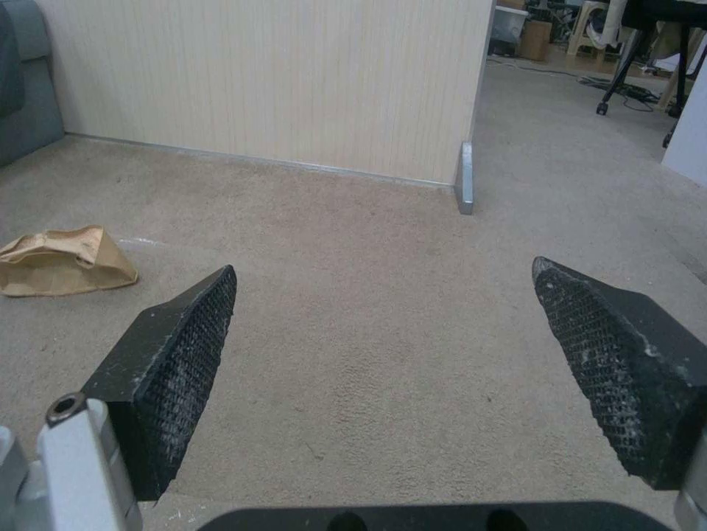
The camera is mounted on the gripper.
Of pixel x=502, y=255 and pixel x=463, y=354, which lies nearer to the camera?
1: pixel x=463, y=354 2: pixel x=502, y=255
1: pixel x=463, y=354
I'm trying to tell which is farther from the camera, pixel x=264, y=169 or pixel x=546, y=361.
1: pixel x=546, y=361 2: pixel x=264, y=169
2: pixel x=264, y=169
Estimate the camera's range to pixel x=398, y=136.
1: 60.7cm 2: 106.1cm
2: 106.1cm
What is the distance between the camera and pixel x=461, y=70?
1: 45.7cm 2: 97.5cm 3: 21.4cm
2: 97.5cm
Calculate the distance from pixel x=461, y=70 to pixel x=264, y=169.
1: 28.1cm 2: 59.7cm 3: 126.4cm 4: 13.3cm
2: 59.7cm
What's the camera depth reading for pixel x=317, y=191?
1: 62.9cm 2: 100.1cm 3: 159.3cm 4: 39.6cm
2: 100.1cm
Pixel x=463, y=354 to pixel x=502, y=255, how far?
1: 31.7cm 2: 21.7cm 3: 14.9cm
1: 31.7cm
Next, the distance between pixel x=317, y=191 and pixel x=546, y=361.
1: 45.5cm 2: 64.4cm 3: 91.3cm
2: 64.4cm
